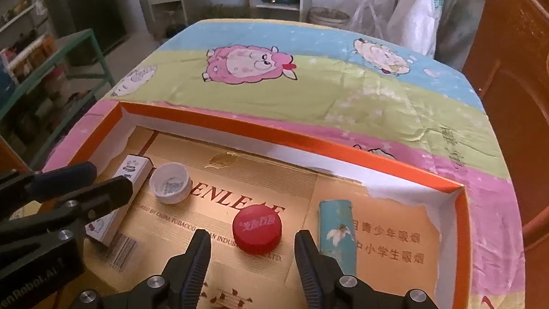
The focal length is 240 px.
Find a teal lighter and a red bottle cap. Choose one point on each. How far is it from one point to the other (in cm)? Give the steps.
Teal lighter: pixel (337, 233), depth ≈ 13.2 cm
Red bottle cap: pixel (257, 229), depth ≈ 13.6 cm
Gap across the image ≈ 4.7 cm
Depth gap = 13.6 - 13.2 = 0.4 cm
Straight-line distance = √(gap across the image² + depth gap²) = √(4.7² + 0.4²) = 4.7 cm
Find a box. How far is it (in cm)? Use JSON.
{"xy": [114, 224], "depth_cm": 14.5}
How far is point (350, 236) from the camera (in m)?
0.13
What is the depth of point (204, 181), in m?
0.17
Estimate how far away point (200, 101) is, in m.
0.23
